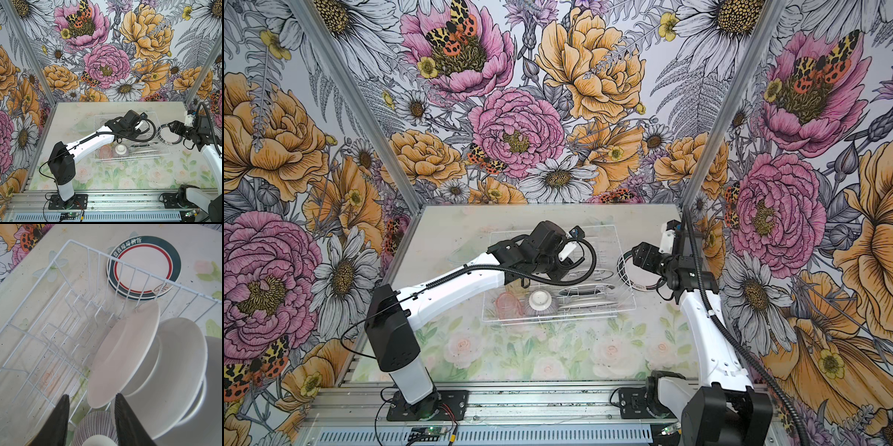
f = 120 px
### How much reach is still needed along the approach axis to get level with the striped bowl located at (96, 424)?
approx. 59 mm

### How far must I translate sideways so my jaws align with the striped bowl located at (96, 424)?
right by 7 mm

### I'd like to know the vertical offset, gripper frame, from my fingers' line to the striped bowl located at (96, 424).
down by 135 mm

